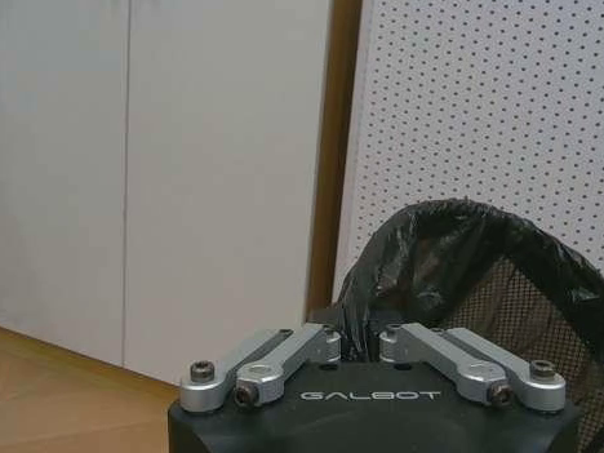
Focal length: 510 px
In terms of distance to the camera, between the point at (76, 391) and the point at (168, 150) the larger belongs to the point at (76, 391).
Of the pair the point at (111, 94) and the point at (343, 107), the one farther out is the point at (111, 94).
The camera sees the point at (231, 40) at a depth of 0.799 metres.
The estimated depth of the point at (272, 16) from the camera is 0.762 metres.
